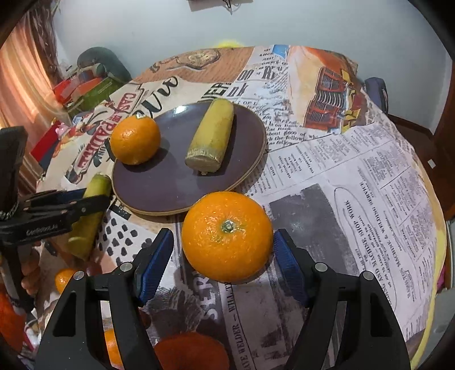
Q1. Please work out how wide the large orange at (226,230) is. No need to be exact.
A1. 6 cm

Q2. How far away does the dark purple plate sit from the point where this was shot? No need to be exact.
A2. 18 cm

